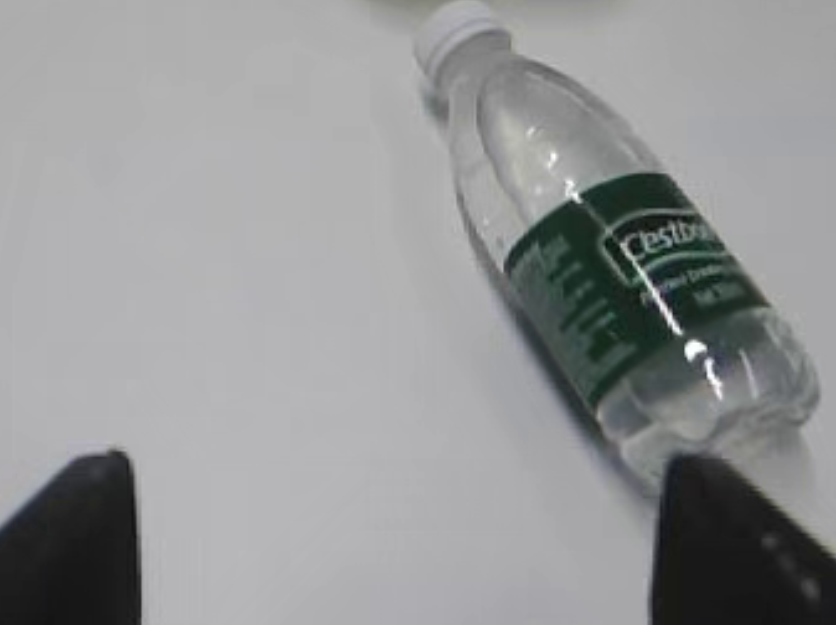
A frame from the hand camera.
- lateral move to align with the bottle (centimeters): 7 right
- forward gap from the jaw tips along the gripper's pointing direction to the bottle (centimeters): 22
